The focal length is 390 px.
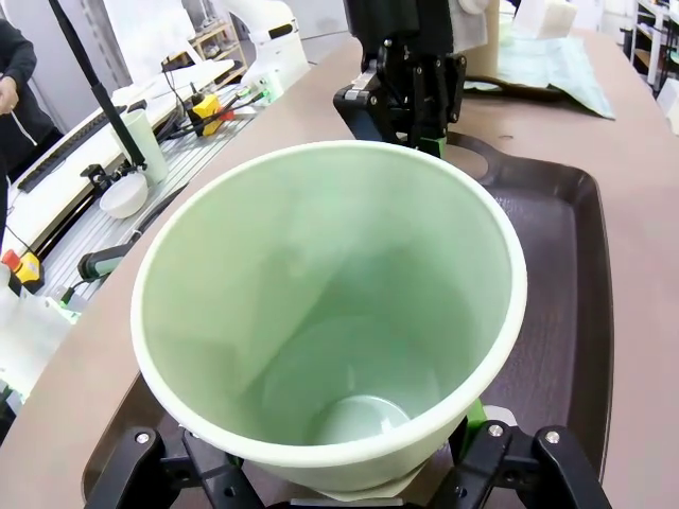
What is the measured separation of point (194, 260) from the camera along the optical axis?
101mm

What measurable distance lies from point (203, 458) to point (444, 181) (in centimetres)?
9.5

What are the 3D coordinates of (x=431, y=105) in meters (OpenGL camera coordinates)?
(0.063, 0.115, -0.258)

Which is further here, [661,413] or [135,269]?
[135,269]

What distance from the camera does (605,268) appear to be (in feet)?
0.714

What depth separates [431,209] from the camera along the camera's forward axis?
10.7 cm

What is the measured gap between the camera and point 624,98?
1.375 feet

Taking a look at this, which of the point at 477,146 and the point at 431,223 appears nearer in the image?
the point at 431,223

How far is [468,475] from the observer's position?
7.8 cm

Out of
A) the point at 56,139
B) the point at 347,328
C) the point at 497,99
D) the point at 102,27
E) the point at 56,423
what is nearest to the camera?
the point at 347,328

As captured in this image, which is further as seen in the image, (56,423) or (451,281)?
(56,423)

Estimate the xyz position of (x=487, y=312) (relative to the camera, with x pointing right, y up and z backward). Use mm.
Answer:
(37, -12, -93)

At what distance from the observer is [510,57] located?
53.4 centimetres

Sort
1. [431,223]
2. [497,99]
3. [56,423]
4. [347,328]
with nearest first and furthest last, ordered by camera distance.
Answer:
1. [431,223]
2. [347,328]
3. [56,423]
4. [497,99]

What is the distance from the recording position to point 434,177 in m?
0.102

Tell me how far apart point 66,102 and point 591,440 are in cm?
304.2

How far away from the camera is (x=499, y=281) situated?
0.085 m

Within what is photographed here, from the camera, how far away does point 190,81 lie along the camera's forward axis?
104.7 cm

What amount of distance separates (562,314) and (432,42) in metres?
0.194

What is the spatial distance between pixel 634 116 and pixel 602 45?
357 mm

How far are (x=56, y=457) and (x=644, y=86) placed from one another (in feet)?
2.901

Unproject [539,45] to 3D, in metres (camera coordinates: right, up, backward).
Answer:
(0.357, 0.402, -0.562)
